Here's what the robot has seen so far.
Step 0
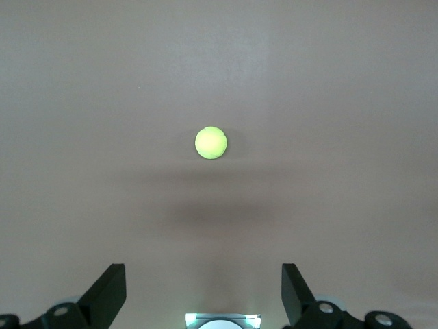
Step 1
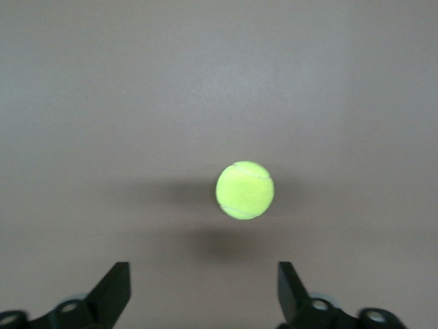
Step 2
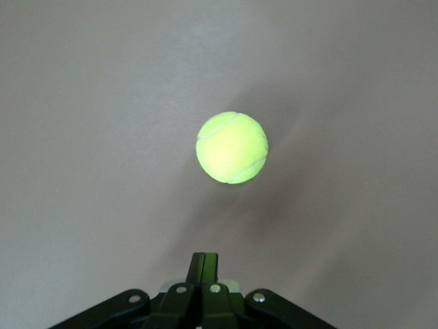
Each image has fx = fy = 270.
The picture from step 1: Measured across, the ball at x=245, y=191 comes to 64 millimetres.
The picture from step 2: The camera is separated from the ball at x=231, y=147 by 225 millimetres.
